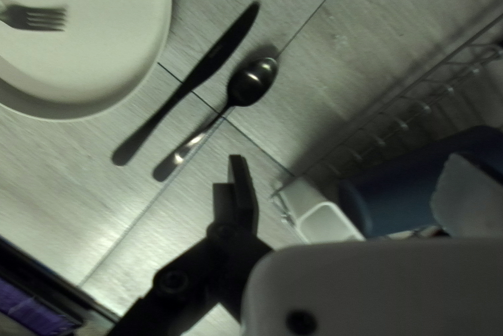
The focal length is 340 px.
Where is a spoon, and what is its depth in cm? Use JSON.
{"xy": [251, 81], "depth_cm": 36.3}
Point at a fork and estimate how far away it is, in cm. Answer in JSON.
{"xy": [23, 18], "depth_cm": 36.3}
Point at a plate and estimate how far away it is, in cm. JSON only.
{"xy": [58, 75], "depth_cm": 38.0}
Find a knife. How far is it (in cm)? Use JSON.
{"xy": [222, 49], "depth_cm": 36.8}
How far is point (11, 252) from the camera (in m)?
0.450
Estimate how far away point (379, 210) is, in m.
0.315
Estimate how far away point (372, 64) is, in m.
0.372
